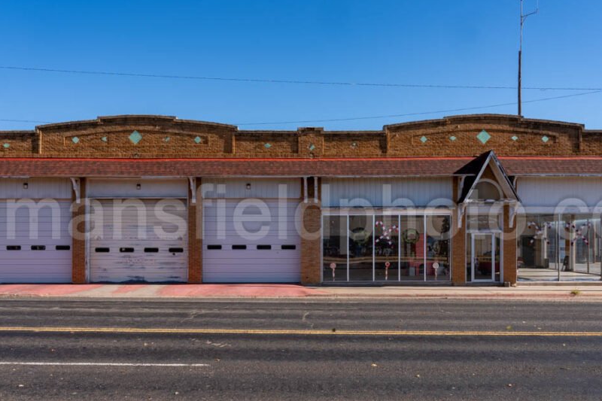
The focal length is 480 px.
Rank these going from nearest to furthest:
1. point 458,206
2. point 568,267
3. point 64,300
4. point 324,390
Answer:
point 324,390 → point 64,300 → point 458,206 → point 568,267

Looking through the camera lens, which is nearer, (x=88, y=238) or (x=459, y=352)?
(x=459, y=352)

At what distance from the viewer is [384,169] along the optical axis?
2047 cm

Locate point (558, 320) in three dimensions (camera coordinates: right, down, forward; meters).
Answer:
(6.69, 3.13, 12.34)

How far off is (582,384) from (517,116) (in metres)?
16.7

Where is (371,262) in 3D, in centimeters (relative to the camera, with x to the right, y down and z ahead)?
(304, 266, 2072)

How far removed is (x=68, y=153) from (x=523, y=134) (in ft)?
66.8

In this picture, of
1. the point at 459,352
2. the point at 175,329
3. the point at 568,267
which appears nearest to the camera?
the point at 459,352

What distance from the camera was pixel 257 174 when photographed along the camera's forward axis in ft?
66.6

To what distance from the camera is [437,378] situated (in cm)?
718

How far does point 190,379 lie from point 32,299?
12889mm

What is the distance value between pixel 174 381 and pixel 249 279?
14078 mm

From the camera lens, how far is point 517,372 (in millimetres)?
7529

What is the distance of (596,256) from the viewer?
23330mm

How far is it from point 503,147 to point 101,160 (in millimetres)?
17929

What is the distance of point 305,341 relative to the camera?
31.7 ft

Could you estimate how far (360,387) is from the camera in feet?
22.3

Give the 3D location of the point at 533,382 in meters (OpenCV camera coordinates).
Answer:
(3.43, 2.69, 7.00)

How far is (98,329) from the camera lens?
10.9m

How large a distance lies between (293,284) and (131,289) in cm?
663

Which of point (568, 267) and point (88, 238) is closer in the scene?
point (88, 238)

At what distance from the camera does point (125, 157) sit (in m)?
21.9

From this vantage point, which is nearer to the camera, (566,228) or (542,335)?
(542,335)
